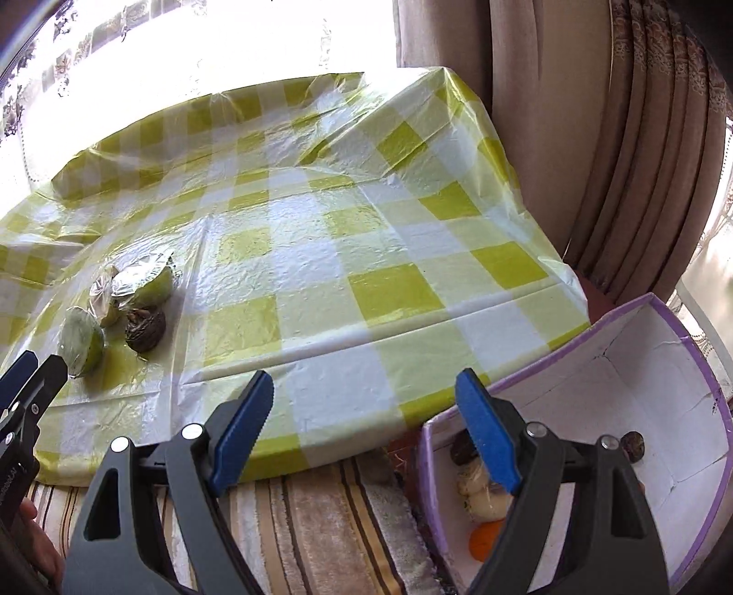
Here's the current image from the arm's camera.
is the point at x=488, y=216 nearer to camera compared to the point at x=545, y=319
No.
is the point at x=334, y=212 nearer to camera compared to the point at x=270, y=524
No.
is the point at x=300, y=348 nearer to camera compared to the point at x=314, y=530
No.
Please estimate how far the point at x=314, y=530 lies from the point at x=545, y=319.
208 millimetres.
